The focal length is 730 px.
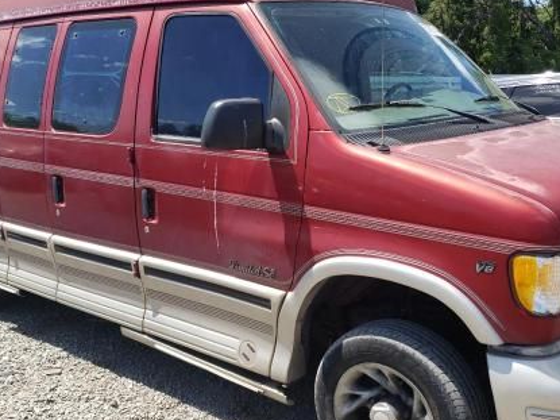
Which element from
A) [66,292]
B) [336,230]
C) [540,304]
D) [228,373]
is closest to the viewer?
[540,304]

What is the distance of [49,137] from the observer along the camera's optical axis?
4472 mm

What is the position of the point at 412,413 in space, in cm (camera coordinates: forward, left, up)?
(312, -57, -87)

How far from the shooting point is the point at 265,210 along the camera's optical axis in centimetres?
338

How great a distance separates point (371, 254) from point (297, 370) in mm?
787

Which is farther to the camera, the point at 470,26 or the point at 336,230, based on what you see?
the point at 470,26

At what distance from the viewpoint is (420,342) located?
299cm

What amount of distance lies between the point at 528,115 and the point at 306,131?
1.48 m

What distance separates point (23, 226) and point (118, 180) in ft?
3.73

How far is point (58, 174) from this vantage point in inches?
174

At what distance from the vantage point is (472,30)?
27.6 m

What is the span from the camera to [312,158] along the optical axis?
3196mm

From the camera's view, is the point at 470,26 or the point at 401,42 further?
the point at 470,26

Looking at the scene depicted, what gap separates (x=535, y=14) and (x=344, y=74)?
87.2 feet

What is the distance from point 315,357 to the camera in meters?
3.80

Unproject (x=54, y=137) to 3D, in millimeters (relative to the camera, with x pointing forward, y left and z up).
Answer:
(4440, 1360, 440)

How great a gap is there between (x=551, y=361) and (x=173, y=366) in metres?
2.61

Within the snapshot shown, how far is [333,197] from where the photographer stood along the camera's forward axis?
312 centimetres

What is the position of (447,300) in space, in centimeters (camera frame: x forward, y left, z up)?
(280, -64, -35)

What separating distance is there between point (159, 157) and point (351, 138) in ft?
3.76

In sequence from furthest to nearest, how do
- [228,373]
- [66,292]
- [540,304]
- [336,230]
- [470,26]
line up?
[470,26] → [66,292] → [228,373] → [336,230] → [540,304]

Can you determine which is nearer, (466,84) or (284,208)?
(284,208)

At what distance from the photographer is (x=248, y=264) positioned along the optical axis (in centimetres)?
350
